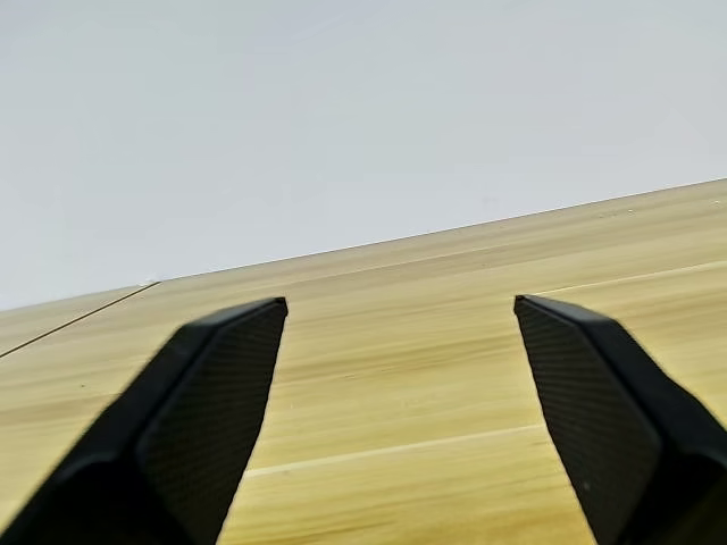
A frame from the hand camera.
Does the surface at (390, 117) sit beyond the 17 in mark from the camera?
Yep
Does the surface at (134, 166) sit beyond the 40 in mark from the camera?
Nope
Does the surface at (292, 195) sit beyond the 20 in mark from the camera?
Yep
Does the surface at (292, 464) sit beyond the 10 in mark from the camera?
Nope
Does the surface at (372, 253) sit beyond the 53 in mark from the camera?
Nope
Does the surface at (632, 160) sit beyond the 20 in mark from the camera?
Yep
